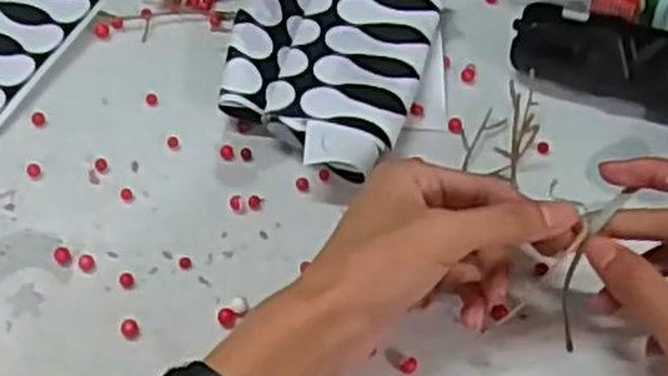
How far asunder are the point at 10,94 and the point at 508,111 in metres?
0.289

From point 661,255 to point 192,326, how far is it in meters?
0.219

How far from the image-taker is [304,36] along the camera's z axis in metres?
0.518

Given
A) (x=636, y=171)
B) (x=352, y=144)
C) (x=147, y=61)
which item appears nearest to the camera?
(x=636, y=171)

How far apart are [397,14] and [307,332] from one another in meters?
0.244

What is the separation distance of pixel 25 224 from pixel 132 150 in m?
0.071

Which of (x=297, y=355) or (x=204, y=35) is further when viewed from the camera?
(x=204, y=35)

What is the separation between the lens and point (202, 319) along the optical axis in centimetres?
42.2

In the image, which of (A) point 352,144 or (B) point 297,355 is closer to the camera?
(B) point 297,355

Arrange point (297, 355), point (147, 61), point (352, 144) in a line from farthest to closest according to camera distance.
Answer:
point (147, 61) > point (352, 144) > point (297, 355)

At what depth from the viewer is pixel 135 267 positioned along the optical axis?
43.6 cm

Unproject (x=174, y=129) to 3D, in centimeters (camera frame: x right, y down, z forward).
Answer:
(-9.1, -3.3, 49.3)

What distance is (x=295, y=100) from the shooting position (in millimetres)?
480

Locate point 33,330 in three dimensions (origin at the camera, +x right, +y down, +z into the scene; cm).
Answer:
(-14.3, 6.8, 41.2)

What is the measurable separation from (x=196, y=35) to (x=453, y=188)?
0.686 ft

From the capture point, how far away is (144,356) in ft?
1.339

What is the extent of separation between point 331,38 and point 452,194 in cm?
14.9

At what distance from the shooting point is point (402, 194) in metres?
0.396

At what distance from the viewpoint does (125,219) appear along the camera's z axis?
0.455m

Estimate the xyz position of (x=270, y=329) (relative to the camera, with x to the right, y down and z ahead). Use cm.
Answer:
(-2.6, 5.7, 35.5)

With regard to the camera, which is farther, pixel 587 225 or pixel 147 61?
pixel 147 61

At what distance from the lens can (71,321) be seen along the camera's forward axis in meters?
0.416

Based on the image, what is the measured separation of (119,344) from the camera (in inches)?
16.17
